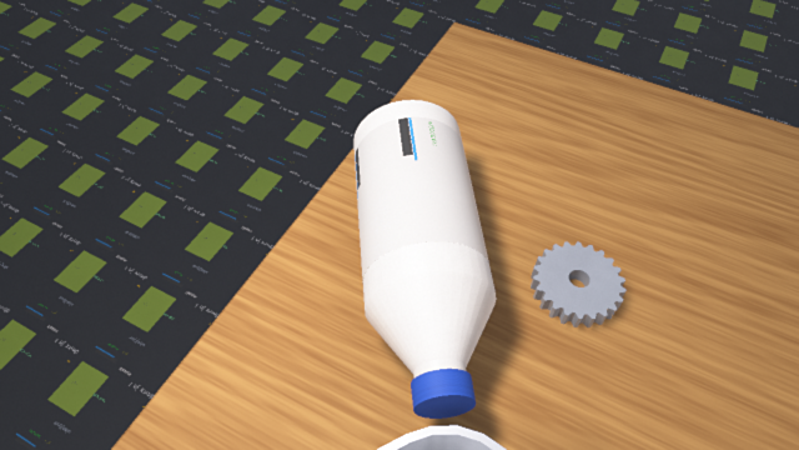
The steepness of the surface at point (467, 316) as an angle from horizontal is 49°.
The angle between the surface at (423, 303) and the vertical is 56°.
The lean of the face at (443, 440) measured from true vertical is 0°.
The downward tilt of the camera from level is 53°.
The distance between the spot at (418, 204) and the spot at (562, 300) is 10.6 centimeters.
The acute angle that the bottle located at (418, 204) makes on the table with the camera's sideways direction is 85°.
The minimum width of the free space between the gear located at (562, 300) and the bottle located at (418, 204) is 3.6 centimeters.
